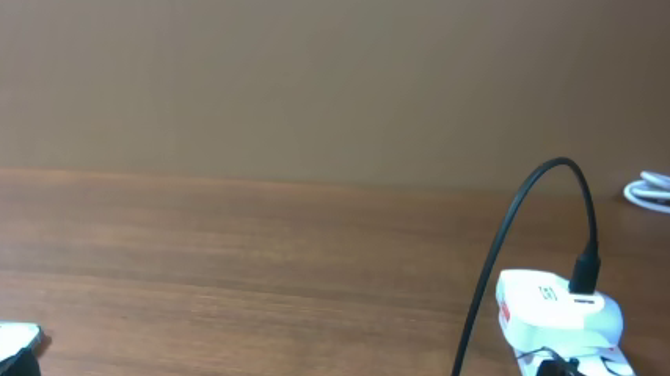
The point at 18,323 sits 14.2 in from the camera.
The point at 278,80 is at a depth of 23.6 in.
The depth gap between the point at 454,240 and the farther point at 193,171 is 4.8 in.
Relative to the camera, the point at 229,246 sits at a depth of 19.6 in.
The straight-line distance between the point at 229,246 and the point at 317,138 is 7.7 in.
Of the point at 317,138 and the point at 546,243, the one nearer the lens is the point at 546,243.
